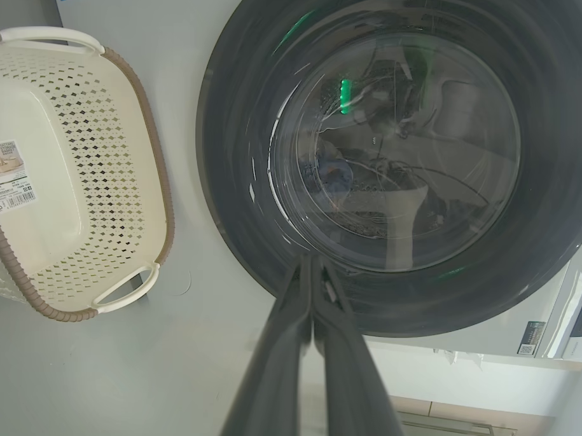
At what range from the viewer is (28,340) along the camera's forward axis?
0.42m

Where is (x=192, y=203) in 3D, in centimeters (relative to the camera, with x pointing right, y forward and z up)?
(-14.2, 45.3, 2.0)

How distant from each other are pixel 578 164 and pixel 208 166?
39.4 cm

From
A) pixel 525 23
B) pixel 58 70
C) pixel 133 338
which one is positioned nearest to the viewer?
pixel 525 23

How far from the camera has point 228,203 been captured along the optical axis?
400 mm

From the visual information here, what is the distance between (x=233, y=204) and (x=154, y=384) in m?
0.52

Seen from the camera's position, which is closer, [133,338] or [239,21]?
[239,21]

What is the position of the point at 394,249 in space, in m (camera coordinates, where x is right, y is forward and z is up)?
(0.147, 0.436, -0.046)

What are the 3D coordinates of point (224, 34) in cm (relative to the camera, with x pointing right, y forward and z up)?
(-6.6, 31.8, 18.5)

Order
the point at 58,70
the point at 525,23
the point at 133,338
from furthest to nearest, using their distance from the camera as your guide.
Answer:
the point at 133,338 → the point at 58,70 → the point at 525,23

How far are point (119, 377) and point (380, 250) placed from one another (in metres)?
0.53

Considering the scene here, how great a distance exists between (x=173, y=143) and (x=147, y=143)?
3.7cm

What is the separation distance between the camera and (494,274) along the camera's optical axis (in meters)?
0.36

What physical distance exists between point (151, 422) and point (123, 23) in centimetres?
74.4

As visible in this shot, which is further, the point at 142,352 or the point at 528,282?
the point at 142,352

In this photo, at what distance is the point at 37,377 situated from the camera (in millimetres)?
425

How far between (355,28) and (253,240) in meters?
0.28

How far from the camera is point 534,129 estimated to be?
0.31m

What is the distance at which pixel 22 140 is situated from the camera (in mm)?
404

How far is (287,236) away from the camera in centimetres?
43.0

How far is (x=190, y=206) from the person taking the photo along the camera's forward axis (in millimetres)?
458

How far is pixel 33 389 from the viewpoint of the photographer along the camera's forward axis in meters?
0.42

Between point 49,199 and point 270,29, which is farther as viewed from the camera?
point 49,199
